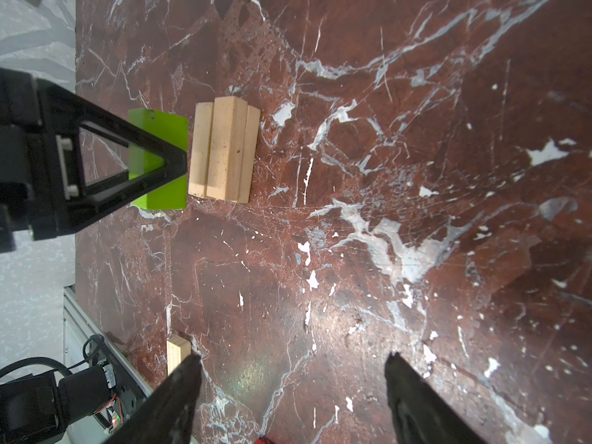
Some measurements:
Operator: Which is at less depth: the point at 167,35 or the point at 463,211?
Robot: point at 463,211
Operator: Please verify whether the lens is less than 20 inches from the point at 160,343. Answer yes or no.
Robot: Yes
Operator: In this picture, how far from the camera is the point at 376,397? I need it in inches.
Robot: 6.4
Operator: Of the point at 239,184 and the point at 174,268, which is a longer way from the camera?
Robot: point at 174,268
Operator: distance from camera to the point at 239,105? I need it in inches.
Robot: 7.7
